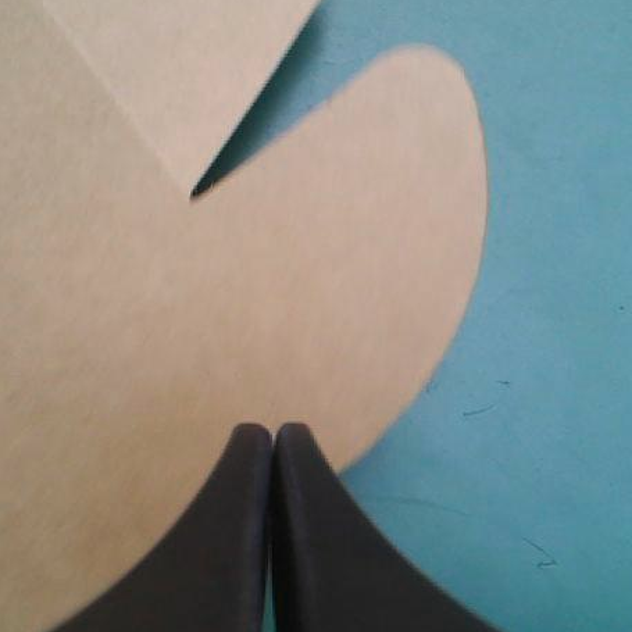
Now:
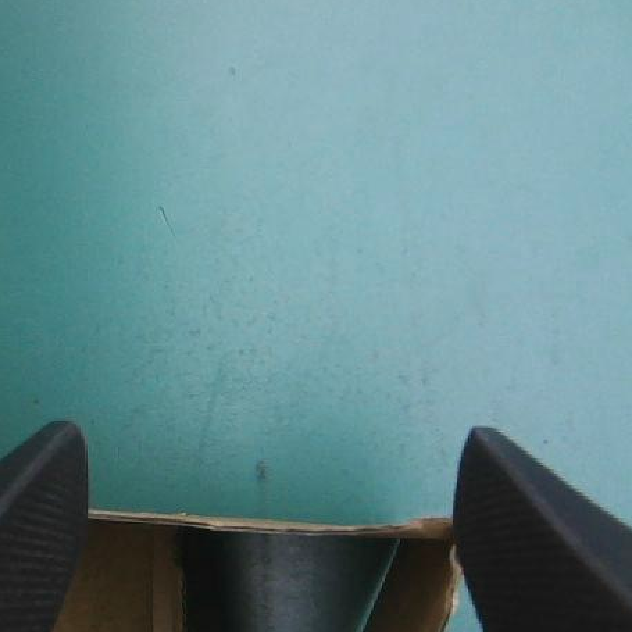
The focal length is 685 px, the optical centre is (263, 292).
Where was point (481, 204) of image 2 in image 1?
out of view
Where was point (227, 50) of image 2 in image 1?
out of view
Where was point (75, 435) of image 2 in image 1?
on the gripper
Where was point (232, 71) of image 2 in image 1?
out of view
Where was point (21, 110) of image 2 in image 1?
out of view
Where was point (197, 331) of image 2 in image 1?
out of view
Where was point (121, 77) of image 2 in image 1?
out of view
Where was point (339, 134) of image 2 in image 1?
out of view
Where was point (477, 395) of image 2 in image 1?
out of view
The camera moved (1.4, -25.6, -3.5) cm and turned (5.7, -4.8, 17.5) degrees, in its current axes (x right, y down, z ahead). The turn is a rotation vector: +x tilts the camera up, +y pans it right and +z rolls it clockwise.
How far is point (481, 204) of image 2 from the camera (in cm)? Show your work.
Same point in image 1: out of view, so can't triangulate
Depth by eye ≈ 34.9 cm
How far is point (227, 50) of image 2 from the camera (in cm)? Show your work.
Same point in image 1: out of view, so can't triangulate
Depth by eye ≈ 38.5 cm
